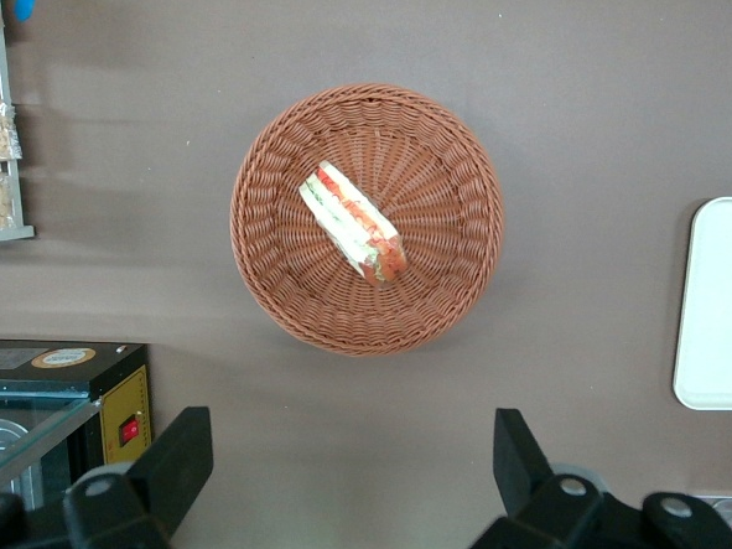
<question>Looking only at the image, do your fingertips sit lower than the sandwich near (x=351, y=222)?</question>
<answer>Yes.</answer>
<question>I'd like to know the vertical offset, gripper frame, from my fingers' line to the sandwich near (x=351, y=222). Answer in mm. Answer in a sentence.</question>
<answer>Offset is 39 mm up.</answer>
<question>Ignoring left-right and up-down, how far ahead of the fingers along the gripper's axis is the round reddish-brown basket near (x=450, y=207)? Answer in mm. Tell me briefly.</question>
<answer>Roughly 404 mm.</answer>
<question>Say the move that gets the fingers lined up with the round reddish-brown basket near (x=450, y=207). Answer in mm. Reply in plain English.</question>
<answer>81 mm to the right and 49 mm up in the end effector's frame.</answer>
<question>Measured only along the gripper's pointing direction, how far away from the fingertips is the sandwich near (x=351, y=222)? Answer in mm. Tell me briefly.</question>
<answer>About 314 mm, forward only.</answer>
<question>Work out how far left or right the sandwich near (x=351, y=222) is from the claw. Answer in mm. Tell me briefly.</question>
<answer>Approximately 26 mm to the left.</answer>
